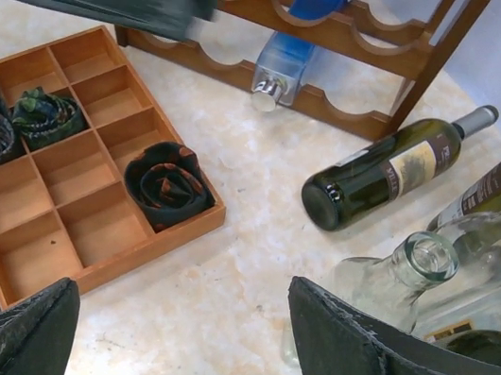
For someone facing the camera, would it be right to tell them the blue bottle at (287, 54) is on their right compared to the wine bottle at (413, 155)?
Yes.
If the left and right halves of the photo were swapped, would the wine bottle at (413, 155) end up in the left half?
Yes.
